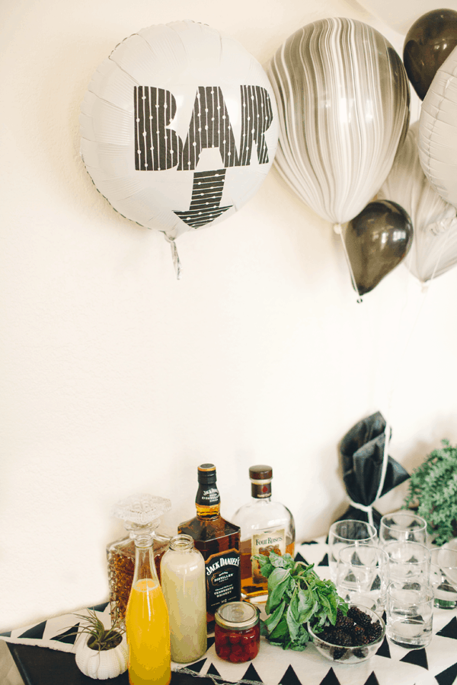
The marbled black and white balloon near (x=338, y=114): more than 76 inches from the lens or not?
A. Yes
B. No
B
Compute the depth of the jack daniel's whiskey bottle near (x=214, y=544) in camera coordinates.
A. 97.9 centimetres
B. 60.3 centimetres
A
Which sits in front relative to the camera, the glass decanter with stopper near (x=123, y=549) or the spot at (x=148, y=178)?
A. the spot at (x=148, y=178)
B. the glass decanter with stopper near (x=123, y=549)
A
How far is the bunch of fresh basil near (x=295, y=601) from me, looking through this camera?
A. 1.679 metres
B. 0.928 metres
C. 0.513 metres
B
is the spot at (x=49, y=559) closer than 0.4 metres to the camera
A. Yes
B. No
B
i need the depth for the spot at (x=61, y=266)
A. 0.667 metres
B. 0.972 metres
B
